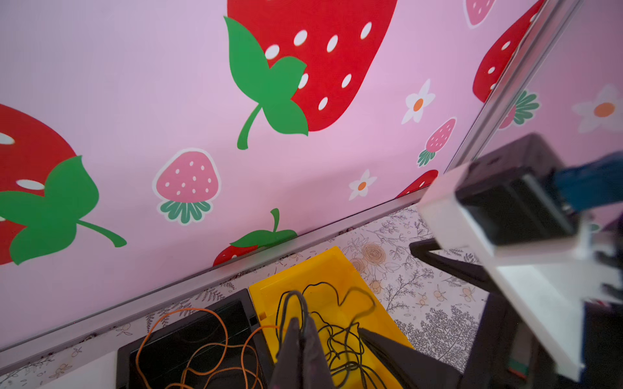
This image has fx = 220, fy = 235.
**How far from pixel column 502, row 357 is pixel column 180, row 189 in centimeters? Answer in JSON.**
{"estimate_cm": 29.2}

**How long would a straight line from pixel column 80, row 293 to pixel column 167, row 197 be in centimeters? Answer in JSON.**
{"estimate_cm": 17.2}

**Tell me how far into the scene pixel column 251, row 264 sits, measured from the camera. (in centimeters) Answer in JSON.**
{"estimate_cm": 36.1}

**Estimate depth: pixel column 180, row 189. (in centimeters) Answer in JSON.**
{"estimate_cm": 25.2}

